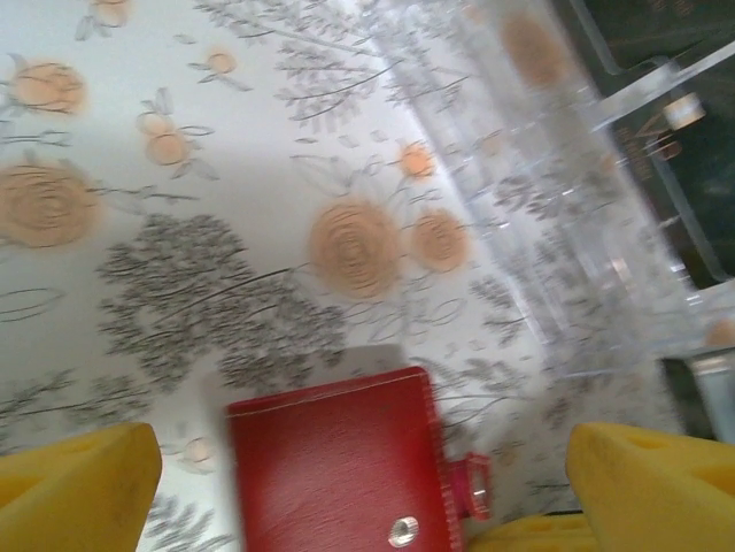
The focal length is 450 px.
Question: left shift needed to align gripper with the red card holder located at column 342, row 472? Yes or no?
Answer: Yes.

Question: How far away along the pointing direction is the red card holder from the gripper fingertips? Roughly is fine. Tell me briefly.
Answer: About 3 centimeters, forward only.

